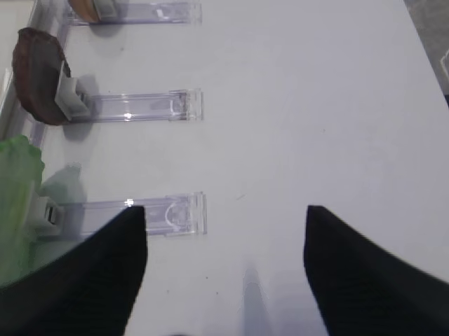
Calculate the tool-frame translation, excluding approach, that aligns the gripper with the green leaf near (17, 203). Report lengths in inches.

It's 6.2 in left and 2.4 in down.

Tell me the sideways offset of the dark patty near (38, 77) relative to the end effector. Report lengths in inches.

Should be 6.4 in left.

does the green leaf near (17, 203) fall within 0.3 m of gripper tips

Yes.

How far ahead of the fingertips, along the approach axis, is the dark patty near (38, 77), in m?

Something like 0.202 m.

